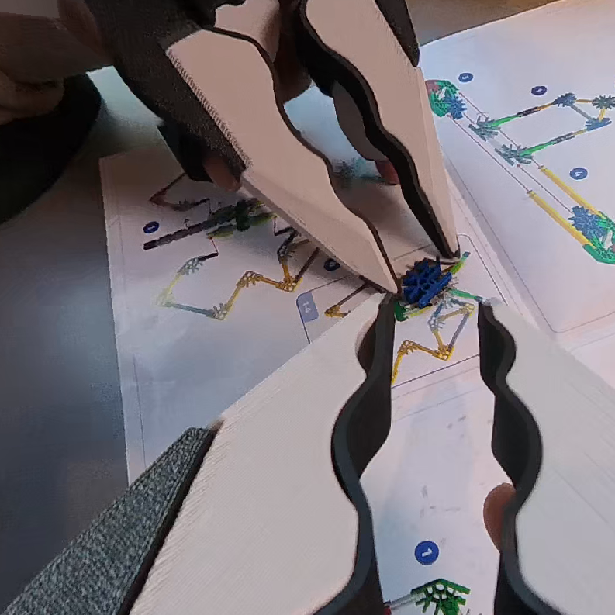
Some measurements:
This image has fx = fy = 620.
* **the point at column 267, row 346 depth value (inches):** 9.2
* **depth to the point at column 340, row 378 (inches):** 4.2
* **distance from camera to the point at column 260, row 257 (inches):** 10.4
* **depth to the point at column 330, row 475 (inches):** 3.4
